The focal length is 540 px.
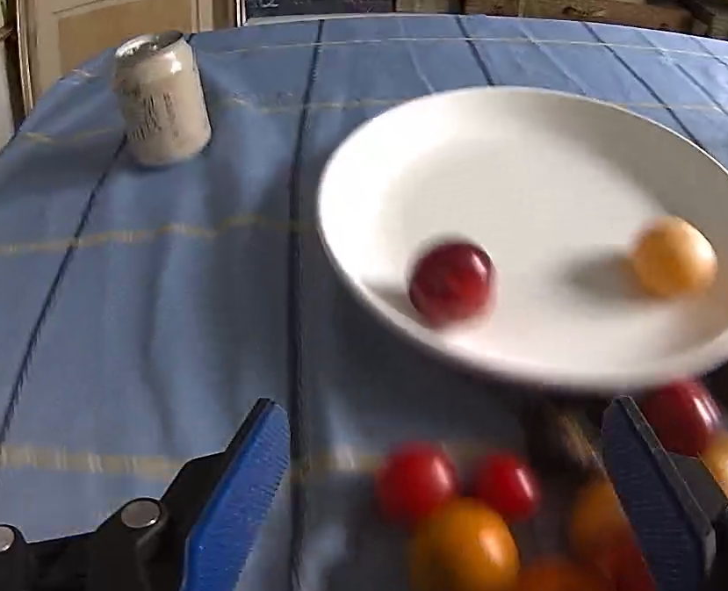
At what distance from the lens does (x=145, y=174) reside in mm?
375

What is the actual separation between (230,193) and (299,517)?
222 millimetres

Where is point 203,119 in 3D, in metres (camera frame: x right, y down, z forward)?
(-0.123, -0.128, 0.377)

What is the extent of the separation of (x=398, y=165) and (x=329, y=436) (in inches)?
7.04

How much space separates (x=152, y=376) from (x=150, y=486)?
5.9 cm

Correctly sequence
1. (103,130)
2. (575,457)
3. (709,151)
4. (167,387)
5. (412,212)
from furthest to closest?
(103,130) → (709,151) → (412,212) → (167,387) → (575,457)

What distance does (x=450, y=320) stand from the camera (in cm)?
23.1

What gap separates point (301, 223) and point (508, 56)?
31.9cm

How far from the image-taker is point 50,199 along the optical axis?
36.5 centimetres

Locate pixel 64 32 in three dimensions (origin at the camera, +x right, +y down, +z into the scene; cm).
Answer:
(-79.8, -64.6, 111.2)

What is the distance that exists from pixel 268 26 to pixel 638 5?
3.426ft

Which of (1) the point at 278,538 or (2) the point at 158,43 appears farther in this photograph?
(2) the point at 158,43

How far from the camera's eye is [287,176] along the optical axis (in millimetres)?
359

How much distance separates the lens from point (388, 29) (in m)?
0.558

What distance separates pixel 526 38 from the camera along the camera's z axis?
53.6 cm

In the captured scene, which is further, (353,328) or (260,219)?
(260,219)

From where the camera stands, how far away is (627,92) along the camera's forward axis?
44.1 centimetres

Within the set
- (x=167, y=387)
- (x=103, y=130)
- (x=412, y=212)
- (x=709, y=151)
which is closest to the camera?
(x=167, y=387)

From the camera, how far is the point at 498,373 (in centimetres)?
20.1

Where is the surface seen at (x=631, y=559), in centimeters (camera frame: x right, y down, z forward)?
(7.9, 8.3, 13.7)

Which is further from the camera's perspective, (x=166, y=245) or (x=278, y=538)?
(x=166, y=245)

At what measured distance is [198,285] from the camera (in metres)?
0.293

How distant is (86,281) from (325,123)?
0.216 metres
